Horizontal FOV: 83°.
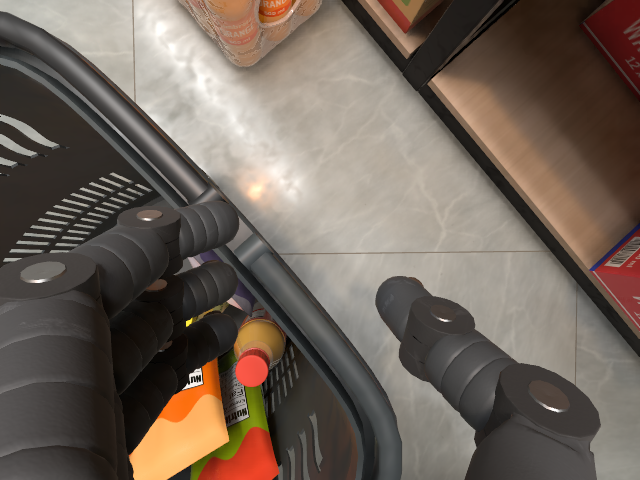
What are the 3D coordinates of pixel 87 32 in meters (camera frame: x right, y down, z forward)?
(-0.369, -0.329, 0.572)

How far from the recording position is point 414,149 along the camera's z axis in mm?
614

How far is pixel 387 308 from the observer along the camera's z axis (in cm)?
12.4

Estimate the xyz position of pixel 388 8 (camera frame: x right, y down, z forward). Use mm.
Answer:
(98, -332, 518)

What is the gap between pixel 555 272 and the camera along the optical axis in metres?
0.639

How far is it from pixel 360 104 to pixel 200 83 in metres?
0.264

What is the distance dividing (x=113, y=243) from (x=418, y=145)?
596mm

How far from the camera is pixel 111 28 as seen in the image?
574 mm

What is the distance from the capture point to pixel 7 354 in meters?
0.051

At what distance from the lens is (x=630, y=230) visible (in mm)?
566

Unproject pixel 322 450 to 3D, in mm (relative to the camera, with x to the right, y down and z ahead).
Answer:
(2, 176, 301)

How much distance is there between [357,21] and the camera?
1.971 ft

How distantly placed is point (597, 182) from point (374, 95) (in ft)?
1.230

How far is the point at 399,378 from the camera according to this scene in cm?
62.5

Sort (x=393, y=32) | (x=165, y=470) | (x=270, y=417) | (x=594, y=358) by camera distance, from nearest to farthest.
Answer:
(x=165, y=470) → (x=270, y=417) → (x=393, y=32) → (x=594, y=358)

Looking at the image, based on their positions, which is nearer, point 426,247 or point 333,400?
point 333,400

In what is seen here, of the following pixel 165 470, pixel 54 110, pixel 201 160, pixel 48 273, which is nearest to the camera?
pixel 48 273

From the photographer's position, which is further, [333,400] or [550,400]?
[333,400]

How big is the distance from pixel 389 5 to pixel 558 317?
0.587 m

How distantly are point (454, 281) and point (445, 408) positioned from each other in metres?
0.224

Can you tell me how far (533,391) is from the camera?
0.277 feet

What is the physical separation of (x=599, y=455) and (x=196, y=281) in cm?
85.7

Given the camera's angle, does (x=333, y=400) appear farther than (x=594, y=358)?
No
